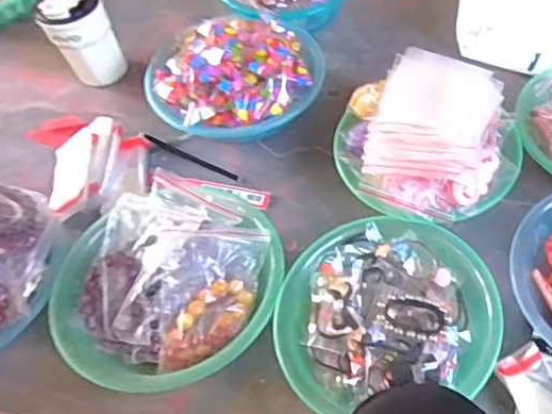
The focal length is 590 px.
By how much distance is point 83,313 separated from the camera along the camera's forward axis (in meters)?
0.723

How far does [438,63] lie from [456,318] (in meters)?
0.339

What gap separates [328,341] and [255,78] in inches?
14.76

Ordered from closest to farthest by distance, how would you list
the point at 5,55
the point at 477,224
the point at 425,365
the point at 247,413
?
the point at 425,365, the point at 247,413, the point at 477,224, the point at 5,55

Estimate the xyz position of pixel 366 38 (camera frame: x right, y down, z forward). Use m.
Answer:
(0.154, -0.284, 0.983)

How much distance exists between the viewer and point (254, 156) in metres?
0.908

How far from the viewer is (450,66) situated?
747 mm

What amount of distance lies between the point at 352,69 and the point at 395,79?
202mm

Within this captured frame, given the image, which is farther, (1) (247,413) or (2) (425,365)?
(1) (247,413)

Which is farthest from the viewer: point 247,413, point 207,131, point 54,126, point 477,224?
point 54,126

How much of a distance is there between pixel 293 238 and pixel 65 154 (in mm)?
338

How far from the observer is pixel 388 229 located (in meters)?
0.693

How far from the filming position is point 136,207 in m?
0.748

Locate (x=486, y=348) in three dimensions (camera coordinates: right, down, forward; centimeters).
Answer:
(22.2, 15.1, 59.7)

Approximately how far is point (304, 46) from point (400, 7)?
263 mm

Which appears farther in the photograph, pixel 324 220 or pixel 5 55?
pixel 5 55

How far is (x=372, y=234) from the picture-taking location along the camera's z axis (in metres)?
0.696

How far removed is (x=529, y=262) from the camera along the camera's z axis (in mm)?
668

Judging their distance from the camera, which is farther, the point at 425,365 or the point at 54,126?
the point at 54,126

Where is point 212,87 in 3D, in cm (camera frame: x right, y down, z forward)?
(-7.6, -15.9, 82.6)

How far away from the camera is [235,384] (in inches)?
27.22

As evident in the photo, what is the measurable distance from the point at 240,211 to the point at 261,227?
1.54 inches

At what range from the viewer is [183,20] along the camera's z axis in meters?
1.090
